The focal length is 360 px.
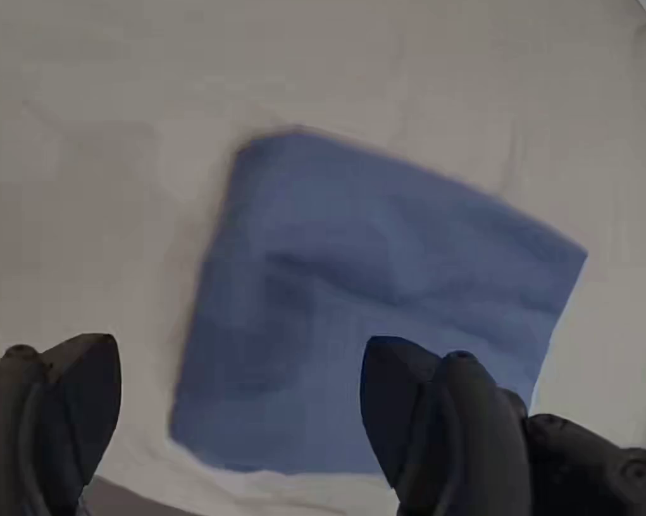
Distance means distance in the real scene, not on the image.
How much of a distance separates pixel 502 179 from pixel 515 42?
0.623ft

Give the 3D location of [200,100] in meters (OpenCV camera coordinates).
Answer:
(-0.078, -0.101, 0.207)

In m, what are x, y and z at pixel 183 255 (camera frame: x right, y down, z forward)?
(-0.085, 0.000, 0.211)

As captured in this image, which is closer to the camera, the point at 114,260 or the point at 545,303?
the point at 114,260

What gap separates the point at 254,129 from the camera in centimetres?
22.0

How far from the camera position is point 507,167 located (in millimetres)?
295

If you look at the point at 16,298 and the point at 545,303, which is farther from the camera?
the point at 545,303

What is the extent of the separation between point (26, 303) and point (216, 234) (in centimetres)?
13.2

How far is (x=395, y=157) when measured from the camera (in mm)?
250

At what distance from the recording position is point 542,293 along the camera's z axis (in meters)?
0.292

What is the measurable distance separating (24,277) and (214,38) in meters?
0.207

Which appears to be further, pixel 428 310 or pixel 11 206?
pixel 428 310

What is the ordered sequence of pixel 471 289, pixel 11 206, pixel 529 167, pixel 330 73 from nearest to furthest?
pixel 11 206 → pixel 330 73 → pixel 471 289 → pixel 529 167

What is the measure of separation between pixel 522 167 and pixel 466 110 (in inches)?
3.12

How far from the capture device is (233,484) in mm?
221

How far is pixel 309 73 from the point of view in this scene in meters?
0.228

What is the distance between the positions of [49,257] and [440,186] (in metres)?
0.273

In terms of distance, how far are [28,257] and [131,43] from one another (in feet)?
0.527

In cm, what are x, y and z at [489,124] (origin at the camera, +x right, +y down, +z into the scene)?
(15.5, -11.1, 29.2)

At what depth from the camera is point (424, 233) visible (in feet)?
0.826

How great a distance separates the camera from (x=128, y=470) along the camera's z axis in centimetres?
19.9

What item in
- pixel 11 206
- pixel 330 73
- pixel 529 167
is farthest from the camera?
pixel 529 167

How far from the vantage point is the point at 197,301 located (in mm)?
212
